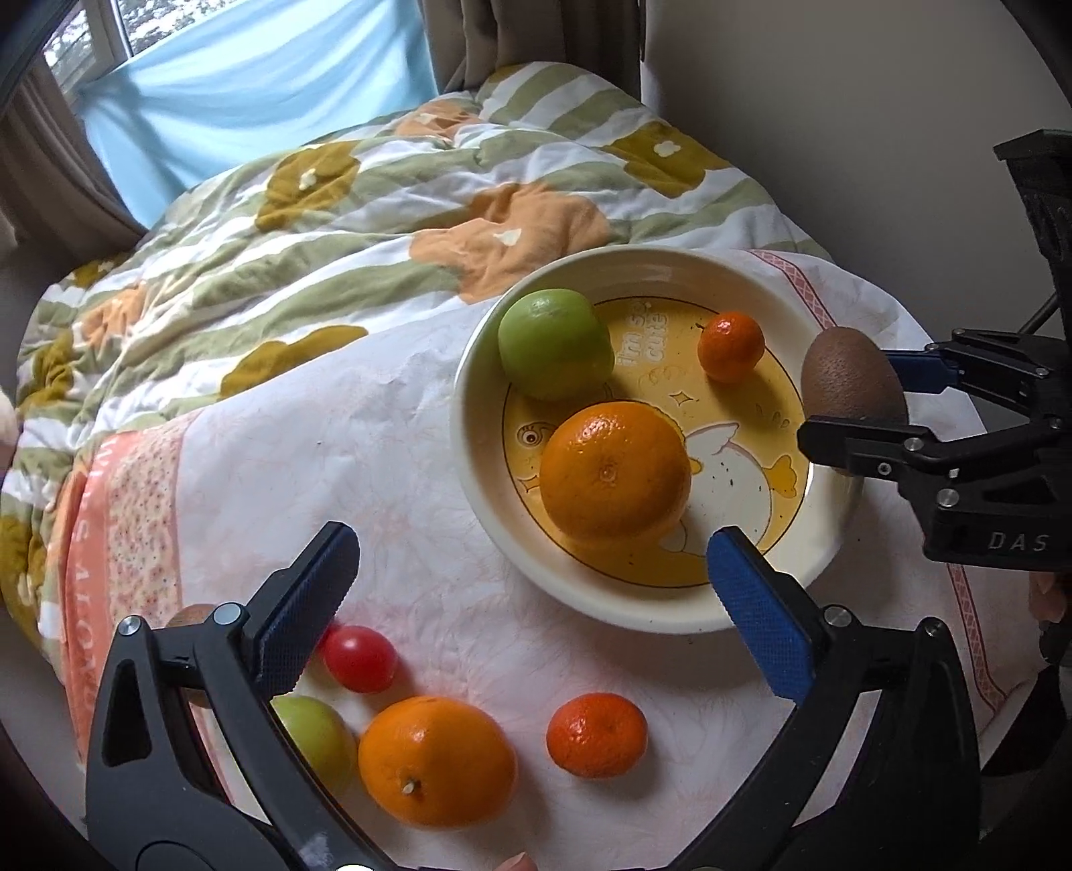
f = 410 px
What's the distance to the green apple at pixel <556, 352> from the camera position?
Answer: The depth is 16.9 centimetres.
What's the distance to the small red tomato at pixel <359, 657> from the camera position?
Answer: The depth is 13.4 centimetres.
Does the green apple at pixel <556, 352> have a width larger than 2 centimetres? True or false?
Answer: True.
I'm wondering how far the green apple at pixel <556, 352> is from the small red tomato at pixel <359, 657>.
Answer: Straight line: 15.2 centimetres.
